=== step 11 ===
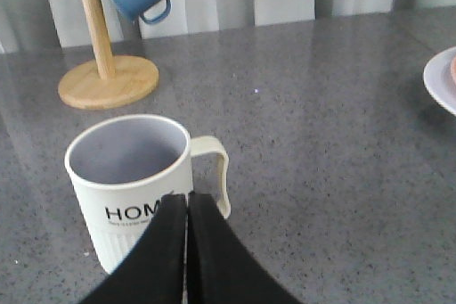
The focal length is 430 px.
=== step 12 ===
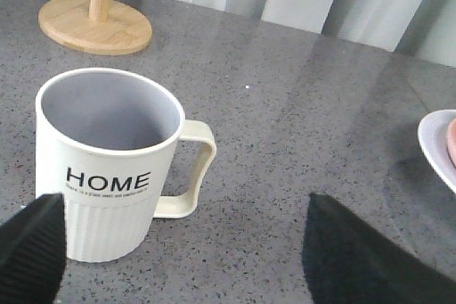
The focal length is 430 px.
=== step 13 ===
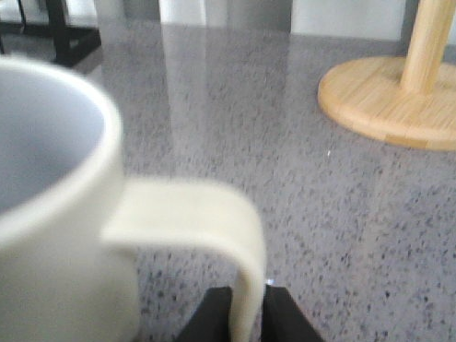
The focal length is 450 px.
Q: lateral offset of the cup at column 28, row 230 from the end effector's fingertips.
Left: 1.3 inches.
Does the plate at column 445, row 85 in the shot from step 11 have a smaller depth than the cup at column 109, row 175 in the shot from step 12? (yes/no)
No.
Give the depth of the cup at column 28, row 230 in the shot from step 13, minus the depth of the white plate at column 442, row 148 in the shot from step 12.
-13.8 inches.
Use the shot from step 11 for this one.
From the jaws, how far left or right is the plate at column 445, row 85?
Right: 9.9 inches.
